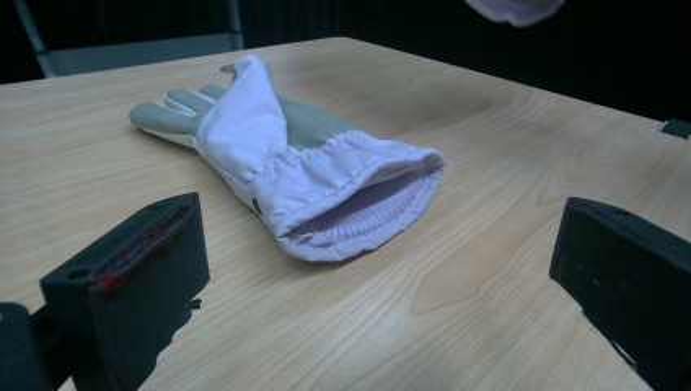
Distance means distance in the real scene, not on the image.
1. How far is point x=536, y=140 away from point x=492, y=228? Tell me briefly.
The distance is about 14.5 centimeters.
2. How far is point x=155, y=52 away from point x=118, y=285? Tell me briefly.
The distance is about 163.4 centimeters.
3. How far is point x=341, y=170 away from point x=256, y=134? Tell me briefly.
The distance is about 6.7 centimeters.
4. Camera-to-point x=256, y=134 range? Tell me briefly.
About 21.9 centimeters from the camera.
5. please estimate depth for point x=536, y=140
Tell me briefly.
Roughly 30.6 centimeters.
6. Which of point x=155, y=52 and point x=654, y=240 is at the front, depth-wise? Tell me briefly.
I'd say point x=654, y=240.
